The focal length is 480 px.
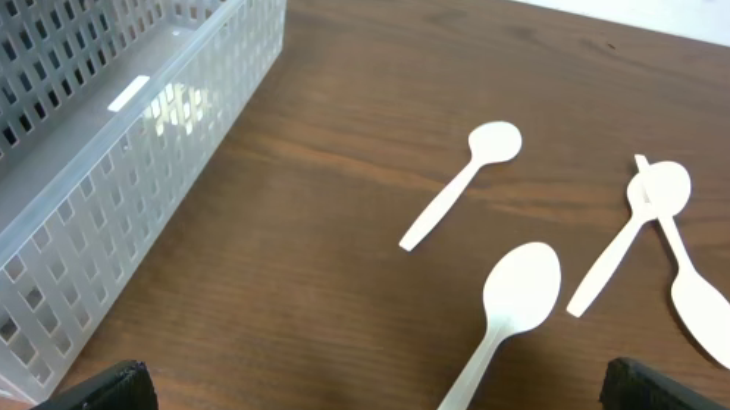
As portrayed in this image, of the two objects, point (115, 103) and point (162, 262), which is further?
point (115, 103)

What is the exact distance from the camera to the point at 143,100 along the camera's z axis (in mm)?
203

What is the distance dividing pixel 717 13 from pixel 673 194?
12.41 inches

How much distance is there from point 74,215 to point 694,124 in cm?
47.5

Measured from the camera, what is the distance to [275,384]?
216mm

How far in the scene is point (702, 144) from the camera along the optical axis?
0.400 meters

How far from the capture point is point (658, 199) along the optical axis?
0.337 metres

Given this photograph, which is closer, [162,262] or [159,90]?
[159,90]

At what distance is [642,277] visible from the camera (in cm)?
28.9

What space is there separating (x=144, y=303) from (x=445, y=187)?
0.195m

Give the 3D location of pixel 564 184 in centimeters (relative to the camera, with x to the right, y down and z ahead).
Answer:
(14.3, -1.5, 34.1)

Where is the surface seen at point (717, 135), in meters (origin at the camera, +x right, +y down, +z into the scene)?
(0.308, -0.060, 0.413)

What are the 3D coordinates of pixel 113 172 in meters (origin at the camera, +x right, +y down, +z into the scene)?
(-0.102, -0.013, 0.195)

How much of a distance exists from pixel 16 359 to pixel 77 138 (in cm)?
17.8

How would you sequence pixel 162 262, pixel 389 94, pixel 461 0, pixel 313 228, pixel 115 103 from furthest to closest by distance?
pixel 461 0 → pixel 389 94 → pixel 115 103 → pixel 313 228 → pixel 162 262

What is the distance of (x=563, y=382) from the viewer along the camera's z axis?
23.4 cm

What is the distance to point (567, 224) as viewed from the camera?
313 millimetres

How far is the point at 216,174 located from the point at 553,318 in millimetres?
219

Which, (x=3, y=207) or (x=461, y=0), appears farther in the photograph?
(x=461, y=0)

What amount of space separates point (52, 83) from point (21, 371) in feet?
0.662

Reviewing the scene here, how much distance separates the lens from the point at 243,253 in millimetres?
264

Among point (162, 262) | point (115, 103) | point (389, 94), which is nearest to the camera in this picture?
point (162, 262)

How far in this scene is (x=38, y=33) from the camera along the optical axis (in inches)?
11.26
